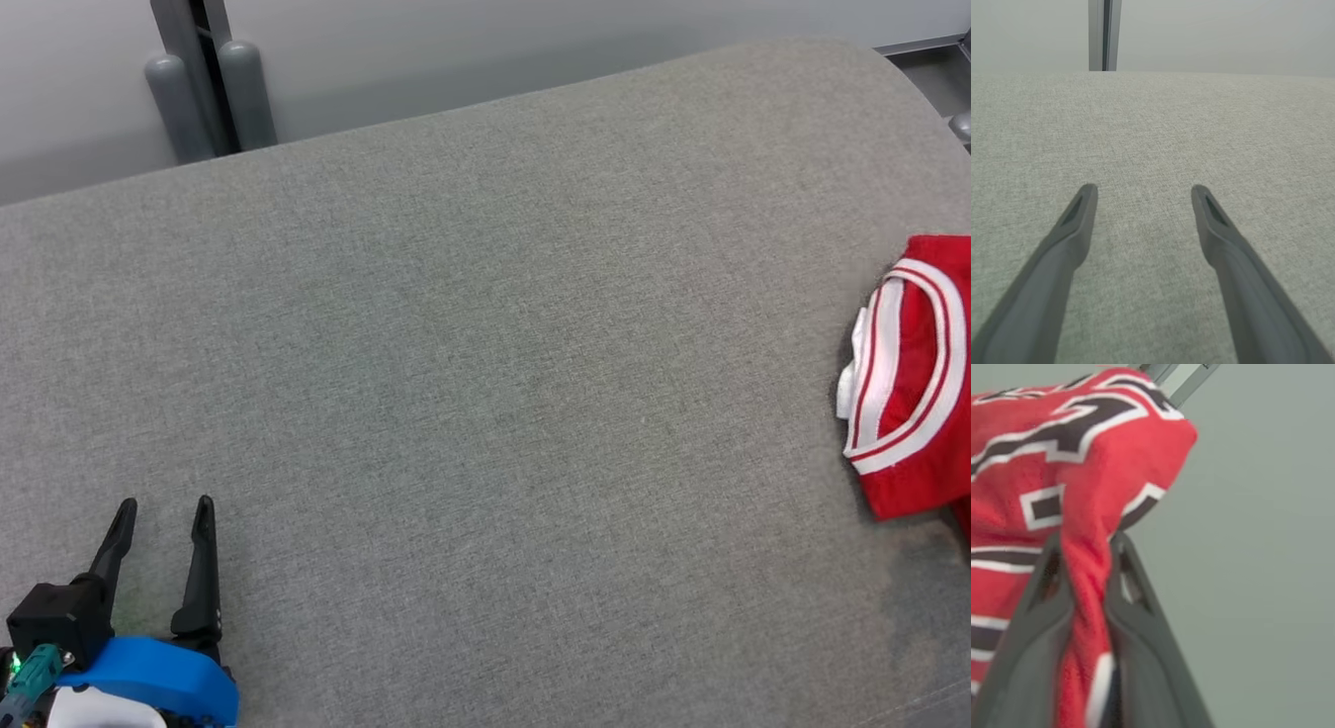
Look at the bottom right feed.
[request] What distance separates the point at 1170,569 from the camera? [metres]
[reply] 0.778m
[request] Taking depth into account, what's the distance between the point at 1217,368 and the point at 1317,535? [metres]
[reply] 0.341m
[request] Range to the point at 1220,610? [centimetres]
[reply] 70.3cm
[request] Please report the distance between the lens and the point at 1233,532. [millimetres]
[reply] 713mm
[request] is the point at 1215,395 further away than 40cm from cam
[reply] yes
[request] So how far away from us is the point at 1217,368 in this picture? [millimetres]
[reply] 784mm
